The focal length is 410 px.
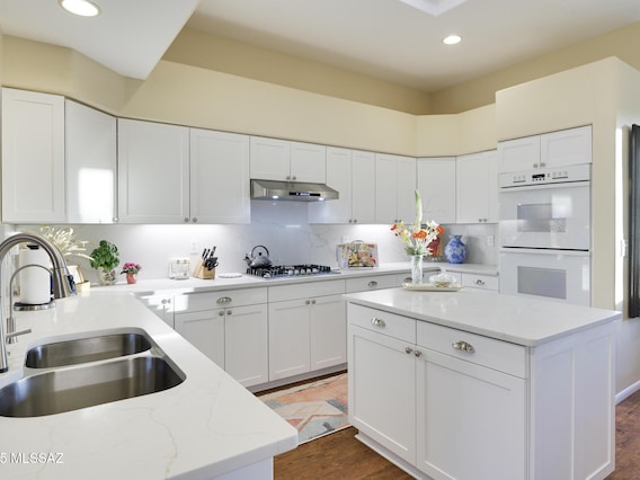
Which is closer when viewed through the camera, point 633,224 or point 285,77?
point 633,224

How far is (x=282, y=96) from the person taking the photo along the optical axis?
145 inches

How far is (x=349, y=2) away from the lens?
316 cm

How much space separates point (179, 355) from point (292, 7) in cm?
289

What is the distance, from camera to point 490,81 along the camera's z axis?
4.64 m

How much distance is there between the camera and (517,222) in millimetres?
3673

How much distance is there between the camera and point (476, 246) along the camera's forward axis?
4744 millimetres

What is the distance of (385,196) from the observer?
442cm

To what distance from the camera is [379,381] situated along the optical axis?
2324 millimetres

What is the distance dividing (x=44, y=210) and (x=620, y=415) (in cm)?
412

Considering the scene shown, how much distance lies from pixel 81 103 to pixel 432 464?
118 inches

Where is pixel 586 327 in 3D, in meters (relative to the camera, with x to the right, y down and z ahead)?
(1.18, 0.39, 1.80)

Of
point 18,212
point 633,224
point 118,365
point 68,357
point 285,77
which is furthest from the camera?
point 285,77

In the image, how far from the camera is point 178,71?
10.4ft

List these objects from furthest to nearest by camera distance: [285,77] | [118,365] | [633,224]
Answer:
[285,77] → [633,224] → [118,365]

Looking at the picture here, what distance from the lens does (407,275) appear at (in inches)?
164

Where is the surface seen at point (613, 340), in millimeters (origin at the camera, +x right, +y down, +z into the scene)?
(1455, 500, 2013)

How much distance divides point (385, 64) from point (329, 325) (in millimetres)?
2801

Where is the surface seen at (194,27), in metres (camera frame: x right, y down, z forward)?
(-1.08, -1.83, 3.54)

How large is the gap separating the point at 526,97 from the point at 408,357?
2.72m

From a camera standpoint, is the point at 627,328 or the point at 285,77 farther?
the point at 285,77

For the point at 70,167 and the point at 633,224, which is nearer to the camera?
the point at 70,167

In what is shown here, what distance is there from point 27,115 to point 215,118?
4.17 feet
